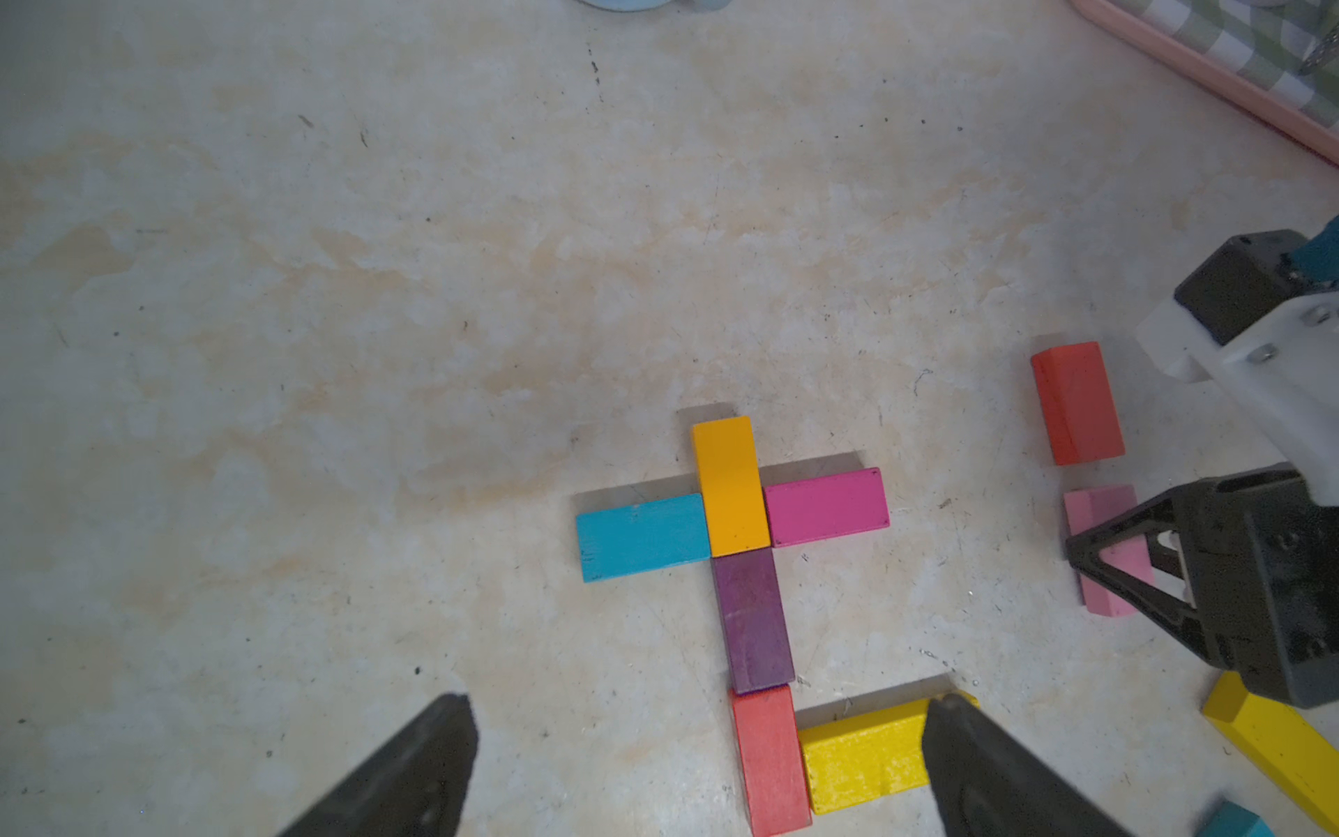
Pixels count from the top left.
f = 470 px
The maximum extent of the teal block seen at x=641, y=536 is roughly 0.059 metres.
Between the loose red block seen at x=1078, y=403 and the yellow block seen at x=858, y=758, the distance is 0.202 metres.
